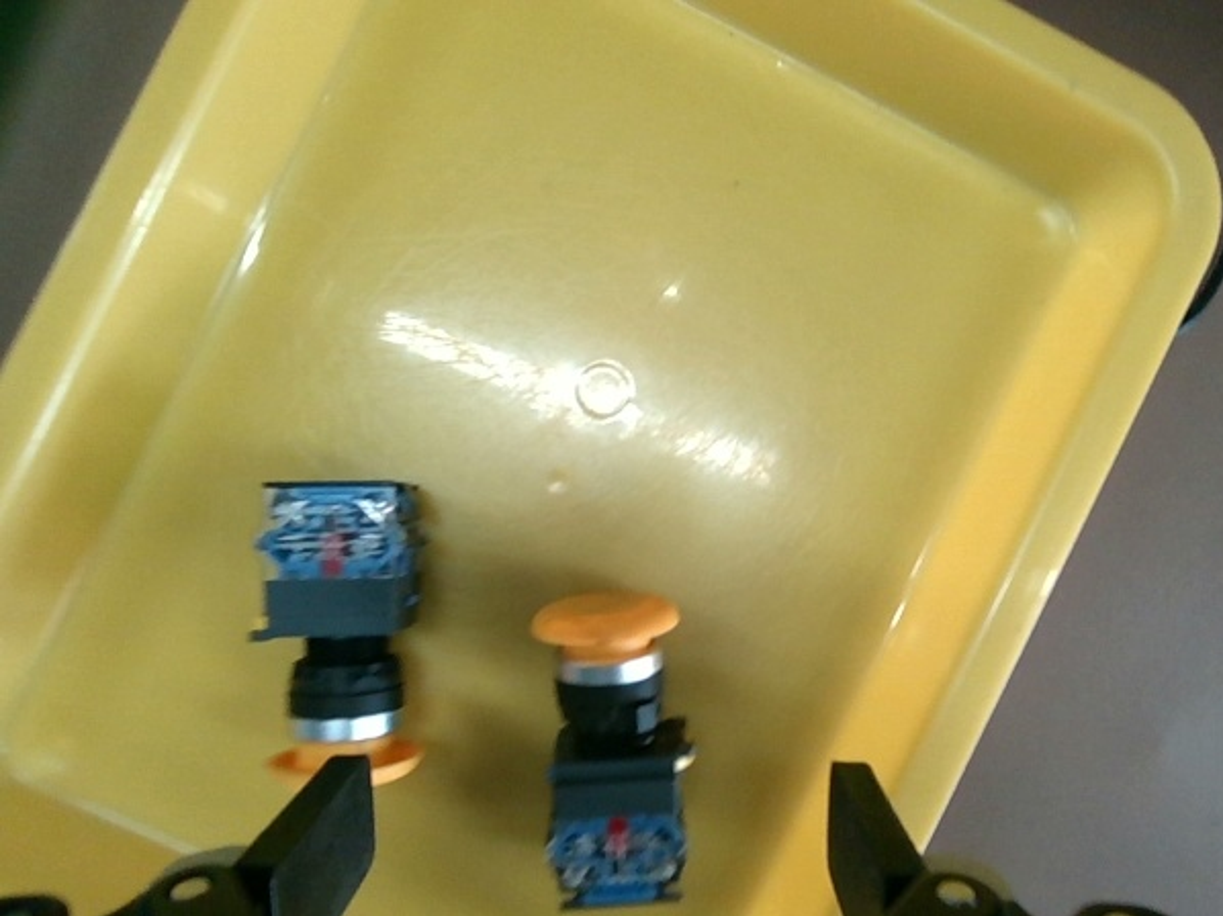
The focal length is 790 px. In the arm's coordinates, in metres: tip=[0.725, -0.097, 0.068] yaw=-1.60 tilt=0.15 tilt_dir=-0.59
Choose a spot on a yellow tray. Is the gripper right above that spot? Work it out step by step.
Yellow tray: at (761, 311)
Where the gripper would land: (604, 725)
Error right in the picture ≈ 0.047 m
Error up in the picture ≈ 0.113 m
Picture right, in the arm's axes = (cos(yaw), sin(yaw)) = (cos(-1.60), sin(-1.60)) = (-0.029, -1.000)
Picture up, in the arm's axes = (-sin(yaw), cos(yaw)) = (1.000, -0.029)
Move = error right · picture right + error up · picture up = 0.047 · (-0.029, -1.000) + 0.113 · (1.000, -0.029) = (0.112, -0.050) m
Target = tip + move = (0.725, -0.097) + (0.112, -0.050) = (0.837, -0.147) m
Distance to move = √(0.112² + (-0.050)²) = 0.123 m
Lined up (within 0.02 m)? 0.123 ≥ 0.02, so no
